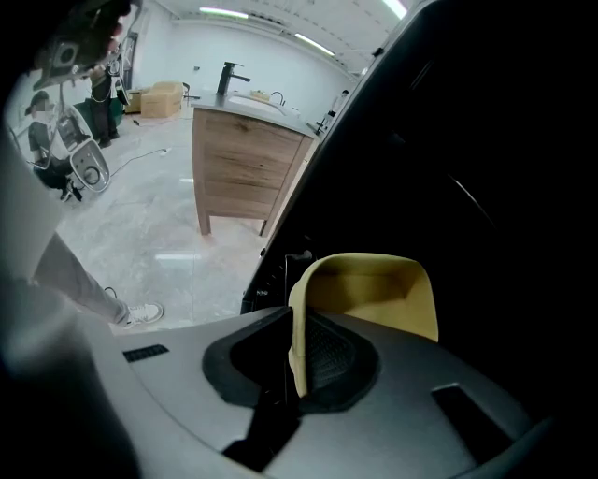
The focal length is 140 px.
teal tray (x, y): No teal tray visible
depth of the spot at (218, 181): 22.9 inches
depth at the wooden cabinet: 22.7 inches
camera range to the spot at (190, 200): 38.0 inches
